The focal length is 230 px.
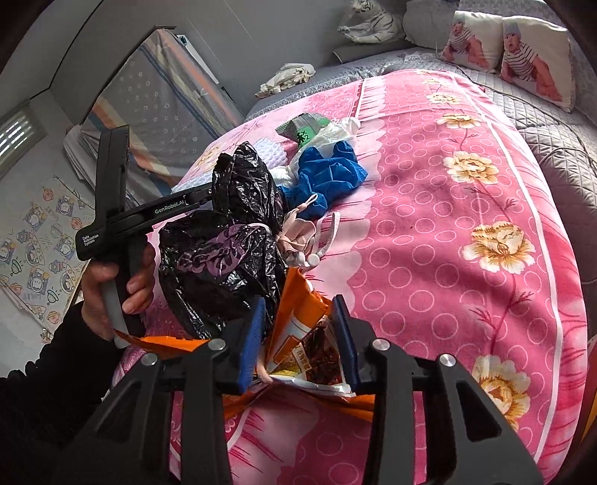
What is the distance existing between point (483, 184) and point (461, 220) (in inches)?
1.65

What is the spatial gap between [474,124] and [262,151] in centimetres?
26.4

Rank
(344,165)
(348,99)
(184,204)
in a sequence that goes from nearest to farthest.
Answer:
(184,204) → (344,165) → (348,99)

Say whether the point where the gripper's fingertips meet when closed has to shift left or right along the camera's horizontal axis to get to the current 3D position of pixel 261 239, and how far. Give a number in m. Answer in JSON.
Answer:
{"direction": "left", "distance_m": 0.025}

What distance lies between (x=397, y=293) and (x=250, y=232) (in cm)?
9.9

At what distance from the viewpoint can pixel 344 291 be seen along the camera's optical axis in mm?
146

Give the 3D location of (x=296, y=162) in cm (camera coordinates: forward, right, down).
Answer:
(23.9, -0.2, -8.7)

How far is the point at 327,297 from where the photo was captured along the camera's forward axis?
5.92 inches

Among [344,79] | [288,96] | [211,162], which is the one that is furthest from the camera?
[288,96]

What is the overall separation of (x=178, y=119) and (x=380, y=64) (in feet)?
5.527

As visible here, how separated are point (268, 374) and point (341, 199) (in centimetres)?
16.2

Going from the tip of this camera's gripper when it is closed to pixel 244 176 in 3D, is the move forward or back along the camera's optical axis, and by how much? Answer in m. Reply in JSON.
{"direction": "forward", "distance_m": 0.042}

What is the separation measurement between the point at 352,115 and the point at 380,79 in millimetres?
174

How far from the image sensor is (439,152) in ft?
0.565

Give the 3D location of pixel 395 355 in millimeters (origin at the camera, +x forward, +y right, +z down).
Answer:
(67, 33, 39)

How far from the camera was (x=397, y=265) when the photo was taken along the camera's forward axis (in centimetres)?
13.4

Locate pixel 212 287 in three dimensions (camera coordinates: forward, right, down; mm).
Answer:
(125, -50, 26)

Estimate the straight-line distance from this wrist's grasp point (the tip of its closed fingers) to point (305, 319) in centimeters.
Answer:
3.0

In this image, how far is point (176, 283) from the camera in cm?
13.6

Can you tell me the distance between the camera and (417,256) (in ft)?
0.420

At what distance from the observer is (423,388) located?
0.197ft

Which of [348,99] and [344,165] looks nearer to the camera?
[344,165]

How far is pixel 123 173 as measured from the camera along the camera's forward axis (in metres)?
0.150

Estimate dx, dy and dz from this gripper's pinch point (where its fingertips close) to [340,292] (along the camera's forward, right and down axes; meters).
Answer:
(0.019, 0.026, -0.003)

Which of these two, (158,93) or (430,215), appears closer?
(430,215)

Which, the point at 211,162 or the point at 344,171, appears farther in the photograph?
the point at 211,162

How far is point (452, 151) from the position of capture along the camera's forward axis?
0.164 metres
